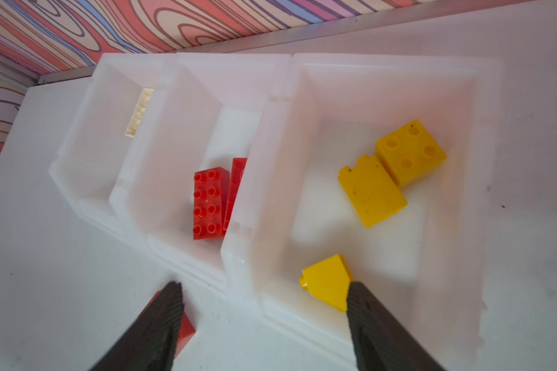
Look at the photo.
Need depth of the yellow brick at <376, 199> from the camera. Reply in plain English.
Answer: The camera depth at the yellow brick at <376, 199> is 17.6 cm.
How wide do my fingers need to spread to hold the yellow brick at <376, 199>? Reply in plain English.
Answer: In reality, the yellow brick at <376, 199> is 3.2 cm wide.
